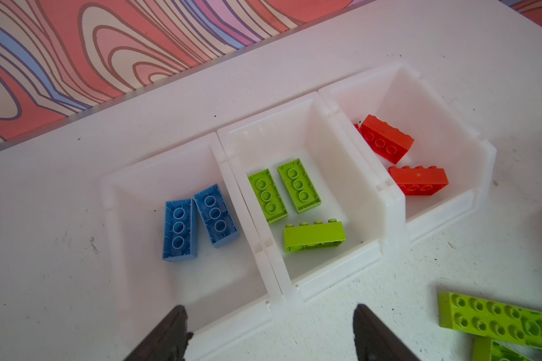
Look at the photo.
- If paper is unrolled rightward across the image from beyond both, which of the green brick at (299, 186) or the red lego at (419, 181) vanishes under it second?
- The red lego.
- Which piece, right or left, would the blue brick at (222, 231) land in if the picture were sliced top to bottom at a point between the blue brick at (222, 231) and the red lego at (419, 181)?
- Left.
